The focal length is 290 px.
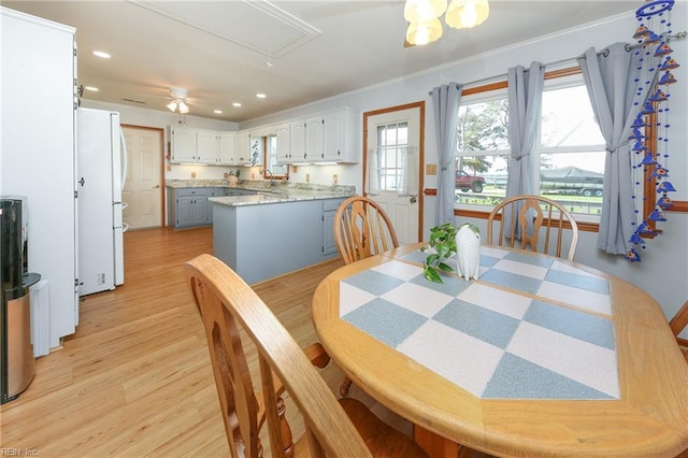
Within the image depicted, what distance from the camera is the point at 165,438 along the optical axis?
127cm

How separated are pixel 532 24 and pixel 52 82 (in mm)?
3424

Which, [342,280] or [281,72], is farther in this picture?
[281,72]

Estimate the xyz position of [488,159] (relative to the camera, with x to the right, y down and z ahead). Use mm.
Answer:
(1510, -724, 3049)

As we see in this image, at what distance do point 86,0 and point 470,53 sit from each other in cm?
326

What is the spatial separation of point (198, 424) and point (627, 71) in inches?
139

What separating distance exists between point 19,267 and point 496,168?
3638 millimetres

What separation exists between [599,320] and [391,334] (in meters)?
0.61

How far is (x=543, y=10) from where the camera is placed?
7.21 ft

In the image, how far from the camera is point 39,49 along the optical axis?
5.49 ft

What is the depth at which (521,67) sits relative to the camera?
2.65 metres

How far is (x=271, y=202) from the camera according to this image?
10.5 ft

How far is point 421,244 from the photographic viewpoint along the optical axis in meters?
1.77

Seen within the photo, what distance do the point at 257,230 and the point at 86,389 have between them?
184 cm

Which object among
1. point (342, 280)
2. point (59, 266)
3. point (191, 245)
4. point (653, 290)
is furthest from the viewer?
point (191, 245)

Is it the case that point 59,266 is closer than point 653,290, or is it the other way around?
point 59,266

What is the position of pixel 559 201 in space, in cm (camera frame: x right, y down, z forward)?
(194, -25, 263)

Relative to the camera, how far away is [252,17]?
2340mm

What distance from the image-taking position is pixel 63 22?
2.51 meters

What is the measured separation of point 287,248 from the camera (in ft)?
11.4

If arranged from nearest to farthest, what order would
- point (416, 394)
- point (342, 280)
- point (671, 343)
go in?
1. point (416, 394)
2. point (671, 343)
3. point (342, 280)

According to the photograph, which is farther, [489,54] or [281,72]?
[281,72]

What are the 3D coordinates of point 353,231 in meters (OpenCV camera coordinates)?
(0.05, 0.02, 1.67)
